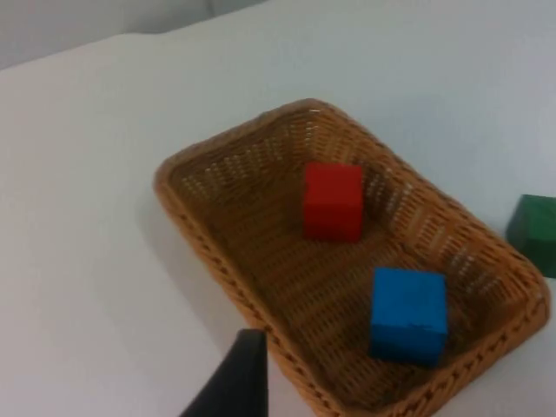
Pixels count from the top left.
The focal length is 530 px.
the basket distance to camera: 496 millimetres.
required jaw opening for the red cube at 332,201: 50 millimetres.
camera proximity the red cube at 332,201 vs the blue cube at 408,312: The blue cube.
